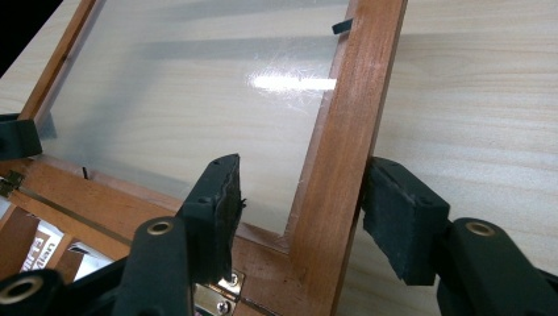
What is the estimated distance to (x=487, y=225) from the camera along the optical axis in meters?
0.066

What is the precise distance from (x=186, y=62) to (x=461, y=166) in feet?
0.742

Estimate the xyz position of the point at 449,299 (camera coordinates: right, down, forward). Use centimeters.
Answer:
(3.8, 3.2, 6.4)

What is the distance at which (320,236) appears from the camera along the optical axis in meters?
0.084

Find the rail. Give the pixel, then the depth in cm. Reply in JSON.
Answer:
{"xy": [342, 152], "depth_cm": 8.9}

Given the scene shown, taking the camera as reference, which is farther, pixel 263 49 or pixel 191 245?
pixel 263 49

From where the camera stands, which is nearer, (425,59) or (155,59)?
(425,59)

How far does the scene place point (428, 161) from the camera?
0.463 ft

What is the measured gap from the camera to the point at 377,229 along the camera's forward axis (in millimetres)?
84

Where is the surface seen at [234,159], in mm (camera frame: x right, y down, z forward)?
(-15, 1, 96)

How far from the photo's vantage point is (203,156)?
0.651 ft

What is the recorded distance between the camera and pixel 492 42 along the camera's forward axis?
154mm

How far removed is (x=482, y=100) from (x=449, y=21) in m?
0.059

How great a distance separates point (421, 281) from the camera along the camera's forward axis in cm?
7.3

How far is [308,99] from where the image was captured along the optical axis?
0.608 feet

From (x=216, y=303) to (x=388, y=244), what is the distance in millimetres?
53

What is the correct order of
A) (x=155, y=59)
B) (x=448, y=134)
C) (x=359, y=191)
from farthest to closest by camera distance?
(x=155, y=59), (x=448, y=134), (x=359, y=191)

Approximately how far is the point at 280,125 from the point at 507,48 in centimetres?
13.0
